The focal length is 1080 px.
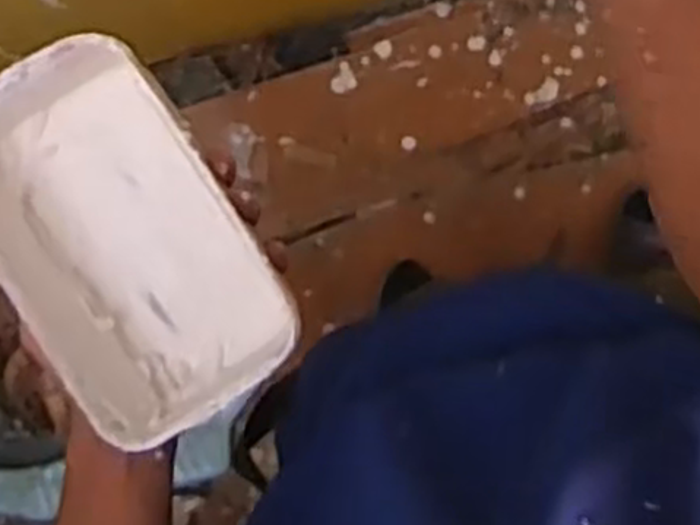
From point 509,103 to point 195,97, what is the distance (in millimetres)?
429

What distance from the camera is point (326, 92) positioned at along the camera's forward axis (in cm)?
144.1

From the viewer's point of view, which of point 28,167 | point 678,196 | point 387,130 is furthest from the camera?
point 387,130

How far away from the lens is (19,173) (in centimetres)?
59.1

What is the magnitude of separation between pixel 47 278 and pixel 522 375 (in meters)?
0.240

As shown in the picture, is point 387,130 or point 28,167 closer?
point 28,167

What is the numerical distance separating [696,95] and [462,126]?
3.585 feet

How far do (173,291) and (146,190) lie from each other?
5.6cm

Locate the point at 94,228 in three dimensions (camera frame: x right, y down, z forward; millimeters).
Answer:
(-136, -19, 599)

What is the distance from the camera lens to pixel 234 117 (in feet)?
4.662

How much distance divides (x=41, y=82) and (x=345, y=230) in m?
0.958

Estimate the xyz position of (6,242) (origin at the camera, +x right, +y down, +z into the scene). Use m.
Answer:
(-0.166, -0.011, 0.546)

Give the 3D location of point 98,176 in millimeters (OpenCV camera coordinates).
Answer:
(-134, -47, 593)

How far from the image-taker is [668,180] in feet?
1.372

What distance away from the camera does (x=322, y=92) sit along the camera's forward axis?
144.1 cm

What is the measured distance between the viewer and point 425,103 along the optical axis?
4.839 feet

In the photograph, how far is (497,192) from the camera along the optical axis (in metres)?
1.508

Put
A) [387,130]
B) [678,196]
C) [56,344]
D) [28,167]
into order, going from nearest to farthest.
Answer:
[678,196] → [56,344] → [28,167] → [387,130]

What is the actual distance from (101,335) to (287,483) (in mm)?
129

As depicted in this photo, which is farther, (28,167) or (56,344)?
(28,167)

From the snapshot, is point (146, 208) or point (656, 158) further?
point (146, 208)

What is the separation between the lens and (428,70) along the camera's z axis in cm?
146.7

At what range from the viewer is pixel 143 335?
0.601 meters
